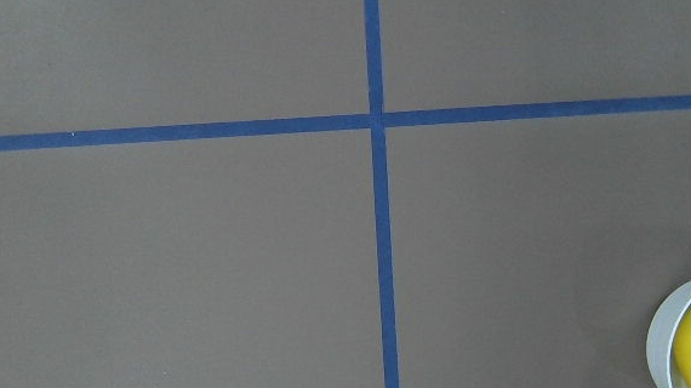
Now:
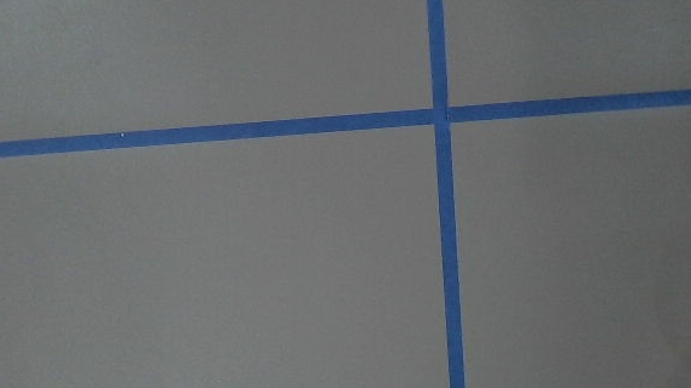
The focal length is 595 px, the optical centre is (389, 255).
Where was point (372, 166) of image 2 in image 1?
[312, 167]
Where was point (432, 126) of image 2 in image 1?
[368, 130]
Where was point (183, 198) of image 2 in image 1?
[130, 195]
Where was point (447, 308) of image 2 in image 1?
[382, 301]
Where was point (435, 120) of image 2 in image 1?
[372, 125]
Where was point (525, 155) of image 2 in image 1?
[455, 159]
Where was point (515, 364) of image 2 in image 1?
[446, 354]
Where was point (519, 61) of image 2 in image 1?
[450, 71]
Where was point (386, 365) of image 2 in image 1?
[323, 355]
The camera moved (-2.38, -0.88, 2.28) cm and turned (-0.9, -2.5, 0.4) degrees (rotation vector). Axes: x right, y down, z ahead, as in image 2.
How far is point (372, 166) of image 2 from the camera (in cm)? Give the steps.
In image 1: (312, 167)
Lens distortion: small
Corrected for the turn = (312, 167) rotated by (0.9, 2.5, -0.4) degrees = (337, 158)
Shift in x = 337 - 372 = -35 px
Pixels from centre = 337 - 389 = -52 px
Depth = (focal length * move right - pixels from centre * move ahead) / shift = (595 * (-2.38) - (-52) * 2.28) / (-35) = (-1416.1 - (-118.56)) / (-35) = -1297.54 / (-35) = 37.1 cm
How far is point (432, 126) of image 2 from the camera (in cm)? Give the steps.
In image 1: (368, 130)
Lens distortion: small
Corrected for the turn = (368, 130) rotated by (0.9, 2.5, -0.4) degrees = (393, 120)
Shift in x = 393 - 432 = -39 px
Pixels from centre = 393 - 389 = 4 px
Depth = (focal length * move right - pixels from centre * move ahead) / shift = (595 * (-2.38) - 4 * 2.28) / (-39) = (-1416.1 - 9.12) / (-39) = -1425.22 / (-39) = 36.5 cm
